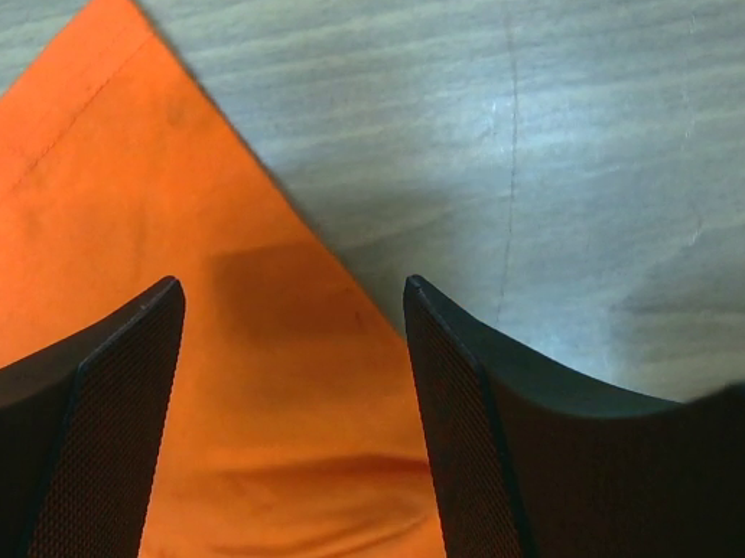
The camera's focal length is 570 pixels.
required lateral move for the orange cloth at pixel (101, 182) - left
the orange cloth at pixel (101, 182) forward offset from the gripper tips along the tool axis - 34 millimeters
